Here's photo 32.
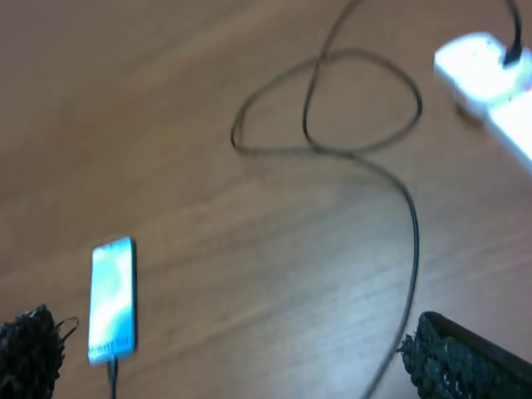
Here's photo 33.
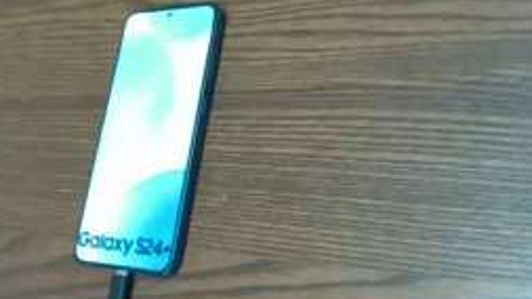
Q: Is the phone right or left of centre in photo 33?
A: Left
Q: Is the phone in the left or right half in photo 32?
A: Left
